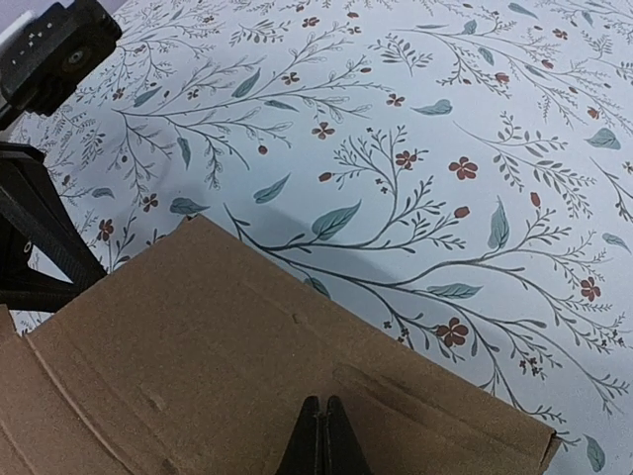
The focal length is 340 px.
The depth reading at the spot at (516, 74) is 206mm.
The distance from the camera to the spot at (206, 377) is 91mm.
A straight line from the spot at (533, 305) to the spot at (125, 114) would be 356mm long.
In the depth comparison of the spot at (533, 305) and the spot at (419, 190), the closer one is the spot at (533, 305).
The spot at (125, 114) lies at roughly 272mm from the camera.
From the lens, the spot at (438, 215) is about 180mm away.
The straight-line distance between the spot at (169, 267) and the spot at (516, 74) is 261mm.
